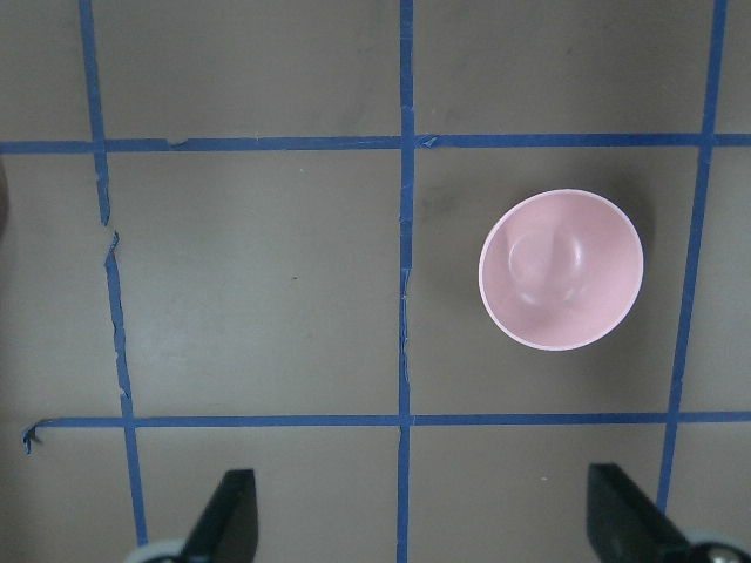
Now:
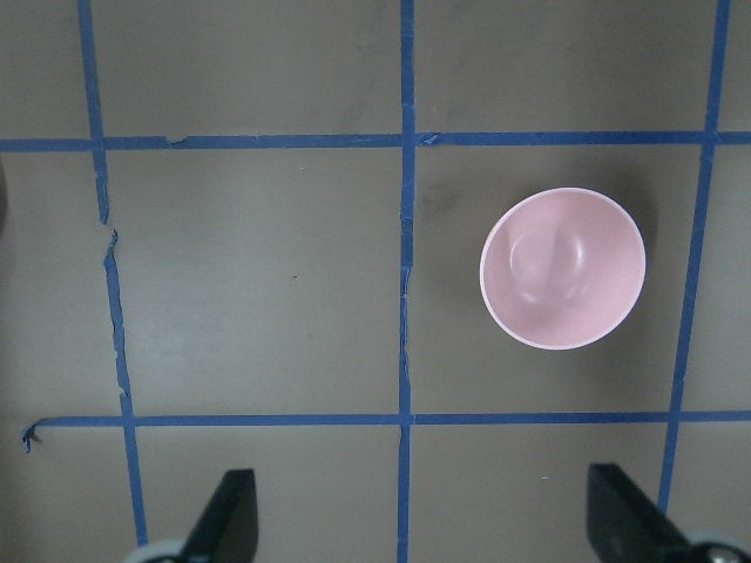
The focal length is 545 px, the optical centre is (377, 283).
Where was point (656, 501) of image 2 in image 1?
[655, 501]
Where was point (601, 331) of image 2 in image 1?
[599, 332]
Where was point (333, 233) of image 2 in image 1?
[333, 235]
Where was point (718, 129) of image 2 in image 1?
[716, 132]
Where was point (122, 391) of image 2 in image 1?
[123, 392]
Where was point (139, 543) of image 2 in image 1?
[139, 543]
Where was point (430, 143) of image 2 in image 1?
[429, 145]
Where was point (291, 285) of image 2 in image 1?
[291, 286]
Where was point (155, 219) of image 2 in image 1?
[156, 221]
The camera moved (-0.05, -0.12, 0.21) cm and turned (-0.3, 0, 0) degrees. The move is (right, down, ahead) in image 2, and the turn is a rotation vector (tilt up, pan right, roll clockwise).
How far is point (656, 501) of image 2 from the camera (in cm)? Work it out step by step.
In image 1: (655, 501)
Lens distortion: small
Without the rotation = (655, 501) rotated by (0.3, 0, 0) degrees = (654, 498)
Shift in y = 498 - 501 = -3 px, too small to triangulate
Depth: about 49.8 cm
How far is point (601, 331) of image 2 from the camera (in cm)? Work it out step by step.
In image 1: (599, 332)
Lens distortion: small
Without the rotation = (599, 332) rotated by (0.3, 0, 0) degrees = (599, 329)
Shift in x = 599 - 601 = -2 px, too small to triangulate
Depth: about 40.7 cm
